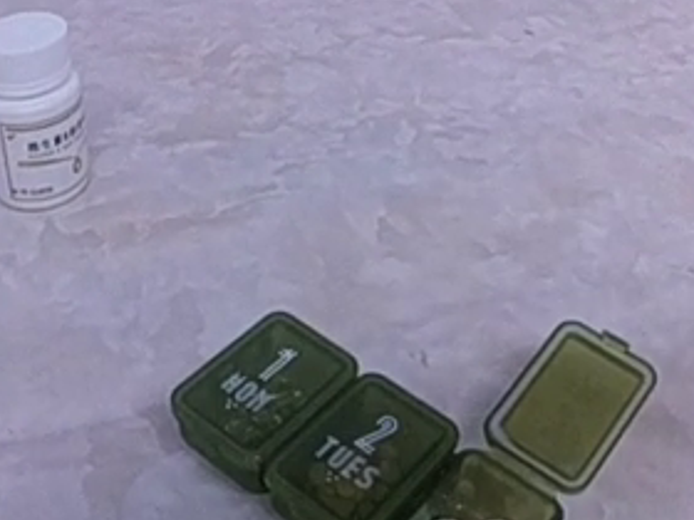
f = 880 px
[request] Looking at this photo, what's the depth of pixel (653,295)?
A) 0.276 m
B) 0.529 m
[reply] A)
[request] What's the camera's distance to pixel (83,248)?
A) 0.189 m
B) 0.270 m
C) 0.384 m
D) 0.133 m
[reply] B)
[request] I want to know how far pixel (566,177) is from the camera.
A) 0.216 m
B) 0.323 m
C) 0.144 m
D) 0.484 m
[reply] B)
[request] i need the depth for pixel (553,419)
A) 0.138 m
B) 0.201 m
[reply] B)
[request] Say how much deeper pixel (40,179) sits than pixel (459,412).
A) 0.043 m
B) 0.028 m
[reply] A)
